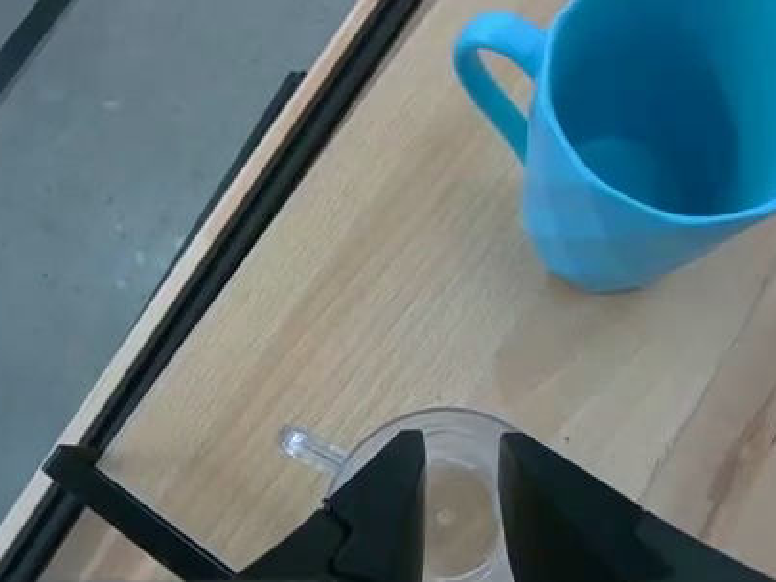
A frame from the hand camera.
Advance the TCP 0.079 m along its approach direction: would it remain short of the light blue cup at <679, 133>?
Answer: yes
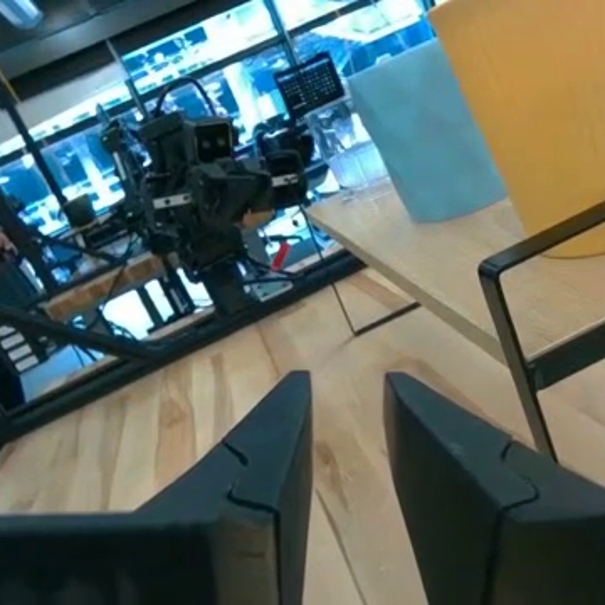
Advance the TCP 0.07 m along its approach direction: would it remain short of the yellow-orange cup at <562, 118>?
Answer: yes
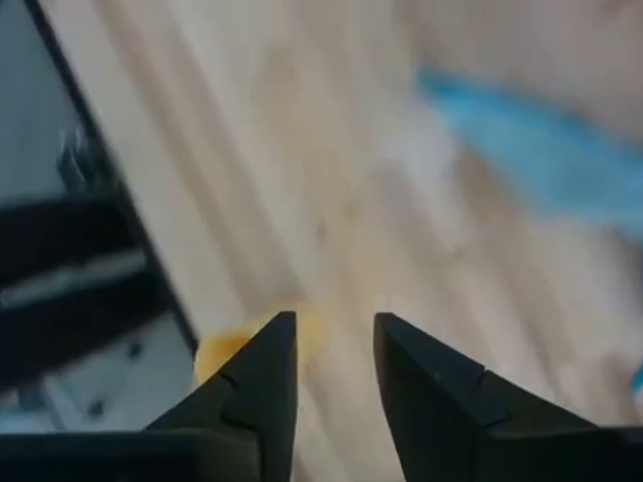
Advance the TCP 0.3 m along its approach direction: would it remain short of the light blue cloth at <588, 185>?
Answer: no
